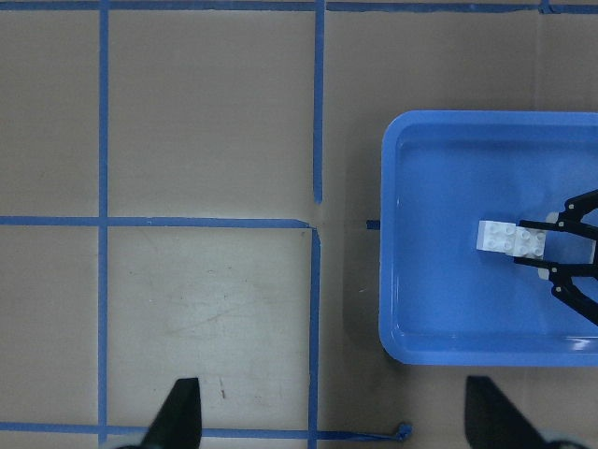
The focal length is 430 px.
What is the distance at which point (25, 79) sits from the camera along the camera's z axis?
1.607ft

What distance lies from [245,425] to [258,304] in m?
0.139

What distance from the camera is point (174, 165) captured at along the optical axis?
0.489 metres

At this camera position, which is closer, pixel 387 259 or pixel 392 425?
pixel 387 259

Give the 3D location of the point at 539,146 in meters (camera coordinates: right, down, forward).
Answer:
(0.262, -0.088, 0.476)

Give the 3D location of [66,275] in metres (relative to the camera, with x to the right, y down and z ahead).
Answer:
(-0.268, 0.056, 0.494)

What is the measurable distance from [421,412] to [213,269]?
0.936ft

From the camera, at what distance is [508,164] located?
478 millimetres

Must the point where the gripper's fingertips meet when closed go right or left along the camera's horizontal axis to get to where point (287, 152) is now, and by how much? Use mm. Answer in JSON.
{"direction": "left", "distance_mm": 28}

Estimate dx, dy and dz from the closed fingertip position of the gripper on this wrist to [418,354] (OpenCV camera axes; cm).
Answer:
(11.0, 7.6, 29.5)

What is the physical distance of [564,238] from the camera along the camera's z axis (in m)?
0.479

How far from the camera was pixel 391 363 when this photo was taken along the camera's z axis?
48.8cm

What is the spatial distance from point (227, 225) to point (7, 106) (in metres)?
0.286

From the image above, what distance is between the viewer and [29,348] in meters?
0.497

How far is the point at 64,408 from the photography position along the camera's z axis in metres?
0.498

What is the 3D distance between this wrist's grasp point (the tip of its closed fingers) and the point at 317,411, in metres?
0.365

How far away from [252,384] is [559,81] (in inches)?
18.89

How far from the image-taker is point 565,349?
0.459 metres

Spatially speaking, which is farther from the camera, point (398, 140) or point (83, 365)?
point (83, 365)

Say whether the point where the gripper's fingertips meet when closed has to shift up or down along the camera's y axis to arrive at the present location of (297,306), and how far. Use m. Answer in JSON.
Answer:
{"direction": "down", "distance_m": 0.033}

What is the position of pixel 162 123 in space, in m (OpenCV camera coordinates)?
(-0.157, -0.116, 0.488)

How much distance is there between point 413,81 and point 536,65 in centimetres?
13.6

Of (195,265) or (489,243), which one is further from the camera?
(195,265)

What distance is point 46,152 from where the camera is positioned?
492 millimetres

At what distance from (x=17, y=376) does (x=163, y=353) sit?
17.4 centimetres
